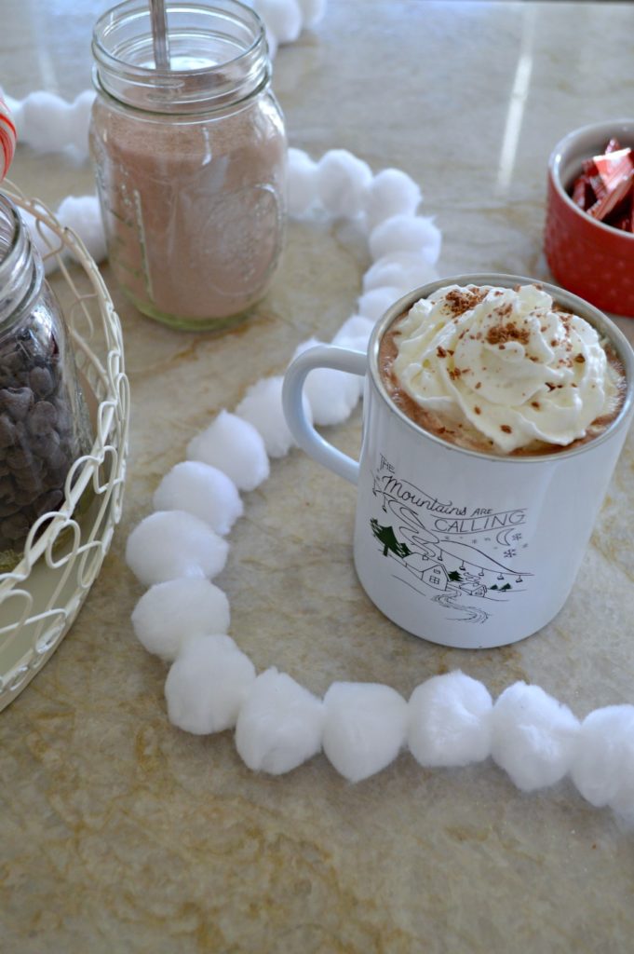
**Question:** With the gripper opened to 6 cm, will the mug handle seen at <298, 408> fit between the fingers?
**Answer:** Yes.

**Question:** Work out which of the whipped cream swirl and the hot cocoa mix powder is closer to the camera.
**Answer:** whipped cream swirl

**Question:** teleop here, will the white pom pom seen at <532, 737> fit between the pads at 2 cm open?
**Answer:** No.

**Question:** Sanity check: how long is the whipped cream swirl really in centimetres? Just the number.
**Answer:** 7

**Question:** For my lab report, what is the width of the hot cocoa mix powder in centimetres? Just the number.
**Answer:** 8

